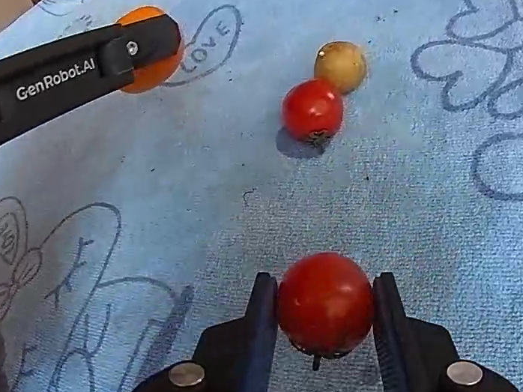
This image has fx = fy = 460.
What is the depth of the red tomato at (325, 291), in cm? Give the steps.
Physical size ~ 2.7 cm
Edge pixels: (325, 252), (325, 357)
Apparent size = 357 - 252 = 105 px
Distance from the camera = focal length * physical size / apparent size = 460 * 2.7 / 105 = 11.8 cm
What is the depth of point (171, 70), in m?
0.196
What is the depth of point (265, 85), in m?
0.250
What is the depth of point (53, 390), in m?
0.164
